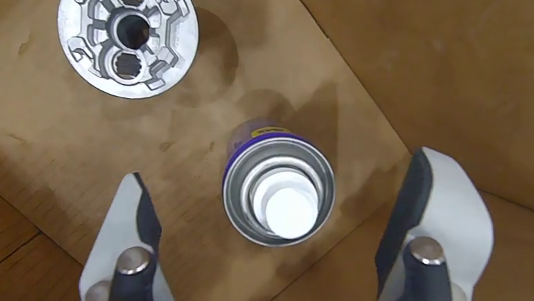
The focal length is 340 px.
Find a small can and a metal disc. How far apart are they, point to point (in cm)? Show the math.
Small can: at (278, 182), depth ≈ 12.5 cm
Metal disc: at (131, 45), depth ≈ 15.0 cm
Difference across the image ≈ 9.2 cm
Depth difference = 15.0 - 12.5 = 2.5 cm
Straight-line distance = √(difference across the image² + depth difference²) = √(9.2² + 2.5²) = 9.5 cm
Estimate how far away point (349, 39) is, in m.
0.19
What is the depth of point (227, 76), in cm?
20.7
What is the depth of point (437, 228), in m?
0.08
